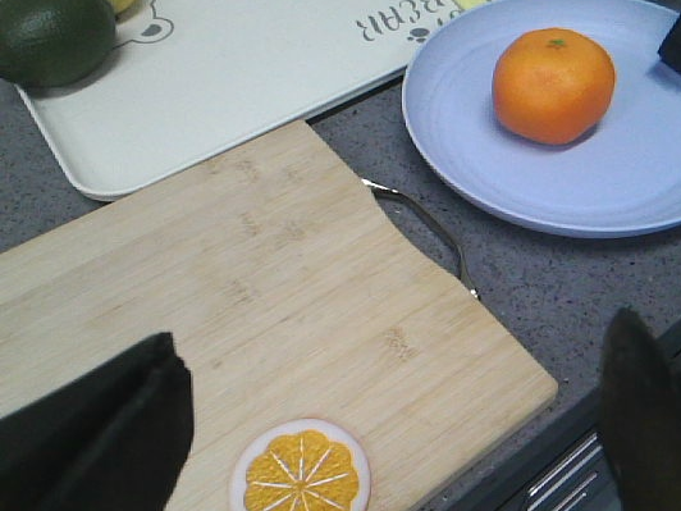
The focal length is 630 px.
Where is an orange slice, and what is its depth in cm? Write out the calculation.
Location: (300, 480)
Endpoints: (229, 489), (369, 489)
Span in pixels = 369 − 229 = 140 px
Actual span ≈ 5.8 cm
Distance = focal length × actual span ÷ span in pixels = 630 × 5.8 ÷ 140 = 26.1 cm
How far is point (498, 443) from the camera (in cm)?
28.3
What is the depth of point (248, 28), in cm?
49.8
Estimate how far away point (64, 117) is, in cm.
43.4
